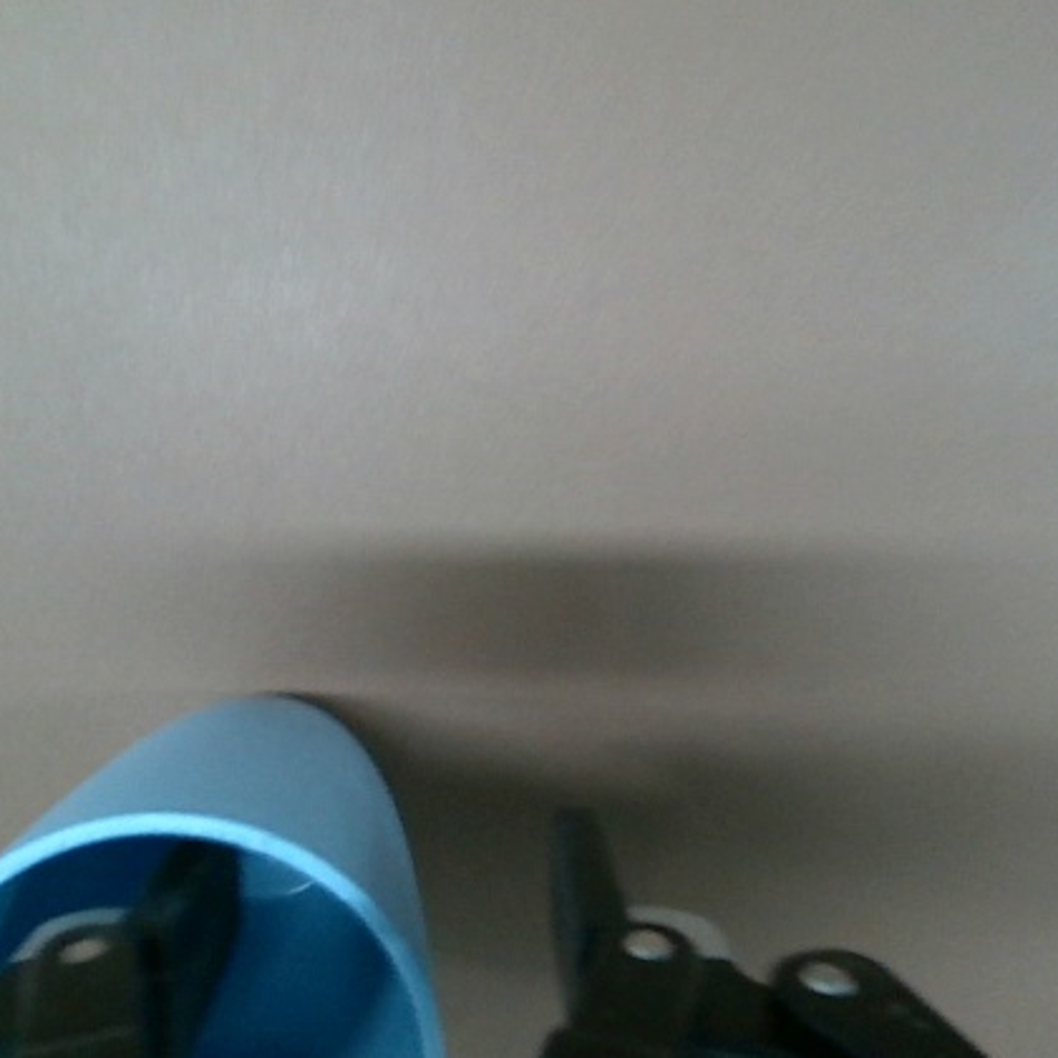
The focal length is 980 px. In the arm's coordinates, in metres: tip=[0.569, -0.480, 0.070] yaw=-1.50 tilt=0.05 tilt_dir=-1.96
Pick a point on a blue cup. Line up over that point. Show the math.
Blue cup: pixel (326, 996)
Where the gripper would land: (392, 858)
Offset right in the picture ≈ -0.015 m
Offset up in the picture ≈ -0.036 m
Picture right, in the arm's axes = (cos(yaw), sin(yaw)) = (cos(-1.50), sin(-1.50)) = (0.071, -0.997)
Picture up, in the arm's axes = (-sin(yaw), cos(yaw)) = (0.997, 0.071)
Move = offset right * picture right + offset up * picture up = -0.015 * (0.071, -0.997) + (-0.036) * (0.997, 0.071) = (-0.037, 0.012) m
Target = tip + move = (0.569, -0.480) + (-0.037, 0.012) = (0.532, -0.468) m
Length of the move = sqrt((-0.037)^2 + 0.012^2) = 0.039 m
Lined up before the move (within 0.02 m)? 0.039 >= 0.02, so no
